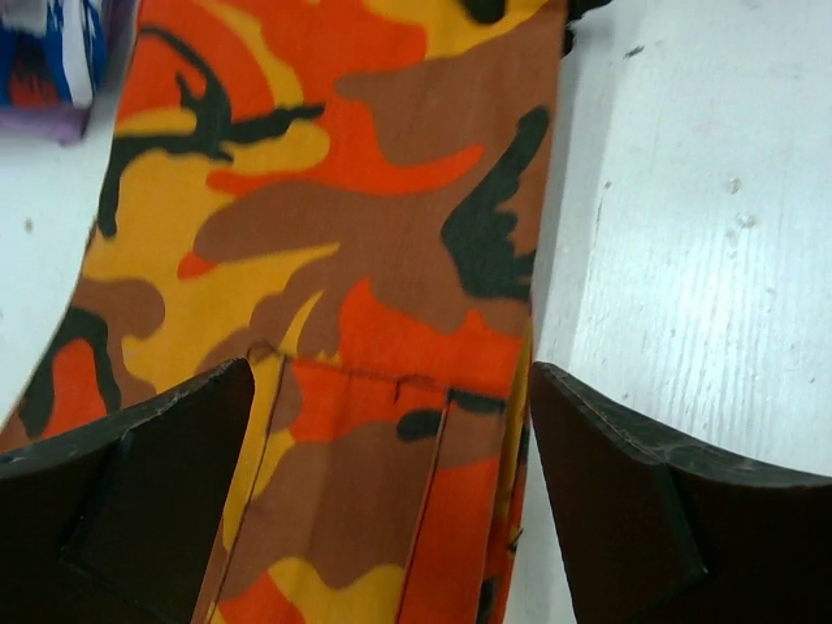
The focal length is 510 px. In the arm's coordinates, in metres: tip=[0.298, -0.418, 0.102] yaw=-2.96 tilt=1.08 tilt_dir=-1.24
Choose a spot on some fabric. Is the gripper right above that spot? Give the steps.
Fabric: pixel (321, 194)
Going straight down, the gripper lands at: (424, 382)
Gap right in the image ≈ -0.045 m
Gap up in the image ≈ 0.080 m
Image right, in the arm's axes = (cos(yaw), sin(yaw)) = (cos(-2.96), sin(-2.96)) = (-0.984, -0.181)
Image up, in the arm's axes = (-sin(yaw), cos(yaw)) = (0.181, -0.984)
Move = gap right · image right + gap up · image up = -0.045 · (-0.984, -0.181) + 0.080 · (0.181, -0.984) = (0.059, -0.071) m
Target = tip + move = (0.298, -0.418) + (0.059, -0.071) = (0.357, -0.489) m
Length of the move = √(0.059² + (-0.071)²) = 0.092 m
Lined up (within 0.02 m)? 0.092 ≥ 0.02, so no
